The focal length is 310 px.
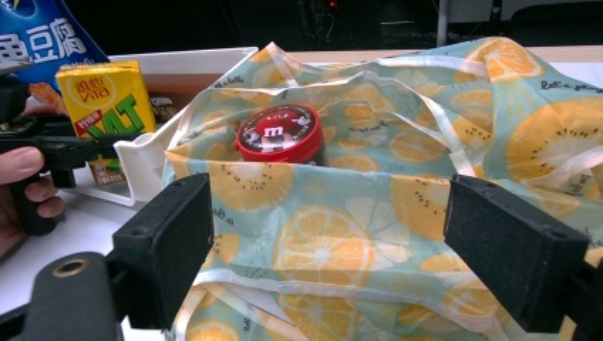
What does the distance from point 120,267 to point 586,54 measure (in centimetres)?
51.2

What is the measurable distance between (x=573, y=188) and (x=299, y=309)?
14.2 cm

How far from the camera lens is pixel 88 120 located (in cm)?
29.2

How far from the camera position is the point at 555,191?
140 millimetres

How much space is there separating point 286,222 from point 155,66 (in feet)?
1.270

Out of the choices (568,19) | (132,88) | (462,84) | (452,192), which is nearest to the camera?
(452,192)

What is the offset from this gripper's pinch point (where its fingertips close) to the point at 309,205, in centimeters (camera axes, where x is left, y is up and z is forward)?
(0.4, -0.9, 4.3)

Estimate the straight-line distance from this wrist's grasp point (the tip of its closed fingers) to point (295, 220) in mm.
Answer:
51

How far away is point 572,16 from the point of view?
863 millimetres

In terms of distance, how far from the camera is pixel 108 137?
0.944ft

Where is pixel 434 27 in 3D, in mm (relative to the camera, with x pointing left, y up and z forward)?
(-805, 863, 1838)

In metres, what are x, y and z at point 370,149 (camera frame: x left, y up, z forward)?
(-0.068, 0.021, 0.301)

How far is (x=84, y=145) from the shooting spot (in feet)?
0.897

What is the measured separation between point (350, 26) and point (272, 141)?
1.983m

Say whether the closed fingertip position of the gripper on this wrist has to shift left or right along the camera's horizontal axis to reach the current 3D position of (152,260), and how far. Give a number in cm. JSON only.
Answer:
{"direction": "left", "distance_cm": 3.9}

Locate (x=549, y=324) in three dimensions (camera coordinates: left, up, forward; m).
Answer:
(-0.054, -0.033, 0.067)

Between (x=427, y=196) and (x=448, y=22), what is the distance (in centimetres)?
165.7

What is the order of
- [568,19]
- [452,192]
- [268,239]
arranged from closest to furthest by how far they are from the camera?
[452,192] → [268,239] → [568,19]

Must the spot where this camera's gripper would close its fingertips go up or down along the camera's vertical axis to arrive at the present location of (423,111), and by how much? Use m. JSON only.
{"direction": "up", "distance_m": 0.050}

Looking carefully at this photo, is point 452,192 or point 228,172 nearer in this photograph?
point 452,192

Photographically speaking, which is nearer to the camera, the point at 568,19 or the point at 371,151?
the point at 371,151

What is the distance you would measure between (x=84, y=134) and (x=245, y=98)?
0.171 meters

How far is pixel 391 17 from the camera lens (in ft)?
6.726

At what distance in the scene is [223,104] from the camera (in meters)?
0.249

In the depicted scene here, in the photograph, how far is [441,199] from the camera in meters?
0.136

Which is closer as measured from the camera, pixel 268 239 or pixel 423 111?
pixel 268 239

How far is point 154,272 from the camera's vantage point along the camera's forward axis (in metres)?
0.064
